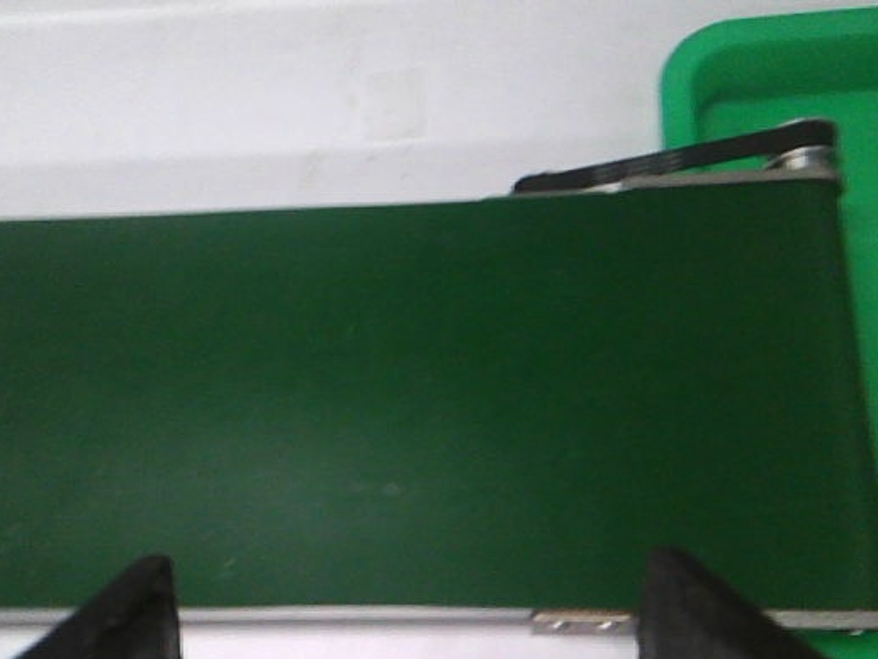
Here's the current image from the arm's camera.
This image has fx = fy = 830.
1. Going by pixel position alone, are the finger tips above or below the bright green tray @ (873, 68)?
The finger tips appear below the bright green tray @ (873, 68) in the 2D image.
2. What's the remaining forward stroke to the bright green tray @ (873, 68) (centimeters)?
About 31.1 centimetres, forward only.
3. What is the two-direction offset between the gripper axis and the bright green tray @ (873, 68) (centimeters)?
Move 20.5 centimetres right and 7.2 centimetres up.
